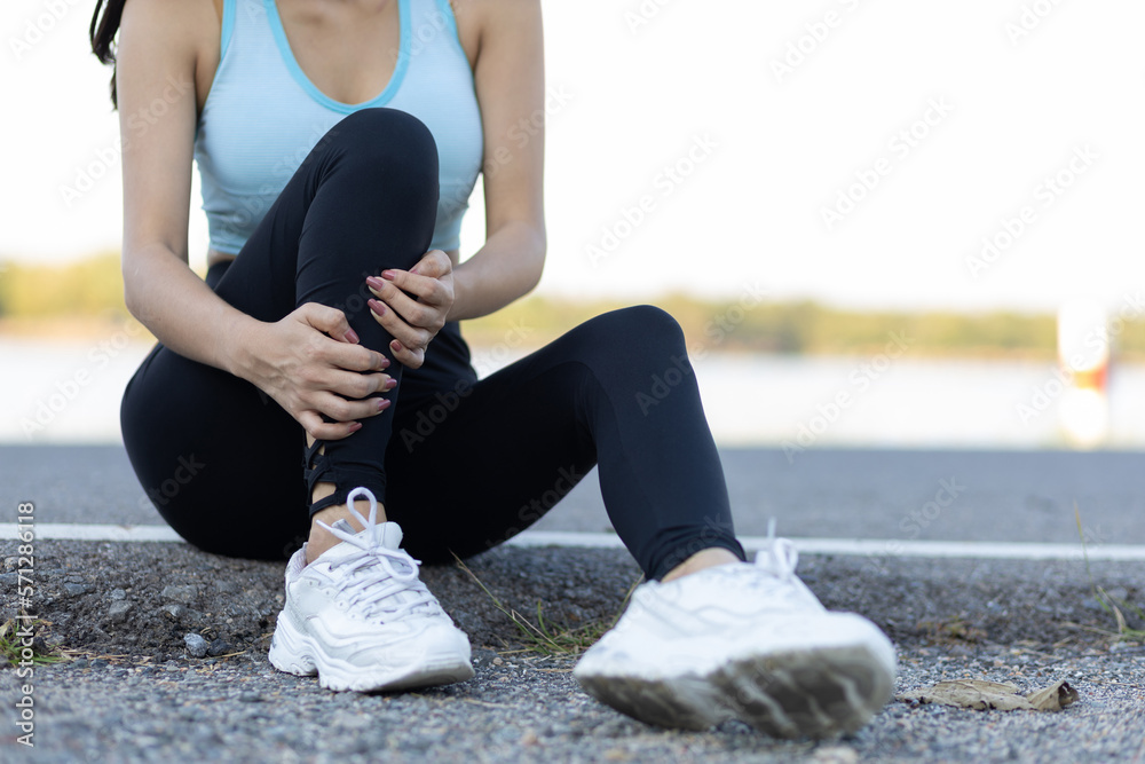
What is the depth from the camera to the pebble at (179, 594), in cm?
365.3
